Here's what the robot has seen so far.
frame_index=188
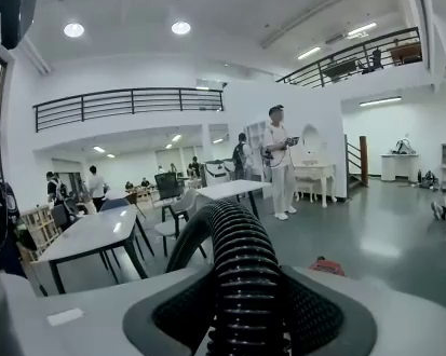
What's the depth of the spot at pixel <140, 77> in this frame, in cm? 473 cm
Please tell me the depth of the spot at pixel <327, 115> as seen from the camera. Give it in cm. 269 cm
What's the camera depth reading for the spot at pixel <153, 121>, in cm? 471 cm
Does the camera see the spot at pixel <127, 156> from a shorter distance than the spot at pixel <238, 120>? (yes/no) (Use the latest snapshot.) no
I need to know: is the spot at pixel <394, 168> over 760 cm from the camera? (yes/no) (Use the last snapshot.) no
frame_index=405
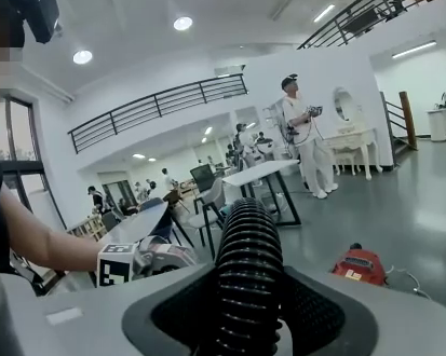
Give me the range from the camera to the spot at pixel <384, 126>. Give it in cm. 179 cm
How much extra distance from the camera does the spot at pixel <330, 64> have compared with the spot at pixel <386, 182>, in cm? 59 cm
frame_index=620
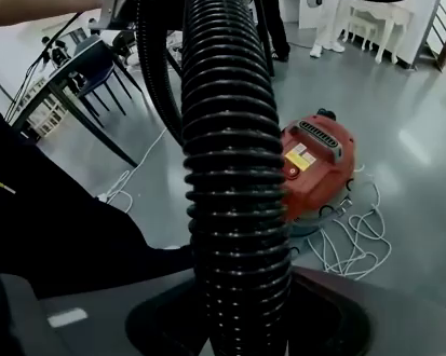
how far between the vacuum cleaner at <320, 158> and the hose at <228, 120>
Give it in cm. 36 cm
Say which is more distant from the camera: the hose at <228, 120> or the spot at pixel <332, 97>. the spot at pixel <332, 97>
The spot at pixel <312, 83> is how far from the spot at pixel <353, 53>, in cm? 121 cm
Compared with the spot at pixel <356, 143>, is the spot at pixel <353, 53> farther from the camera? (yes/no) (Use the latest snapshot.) yes
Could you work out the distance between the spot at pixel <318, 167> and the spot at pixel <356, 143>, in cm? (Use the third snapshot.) 79 cm
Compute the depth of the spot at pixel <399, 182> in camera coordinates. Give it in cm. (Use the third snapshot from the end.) 290 cm
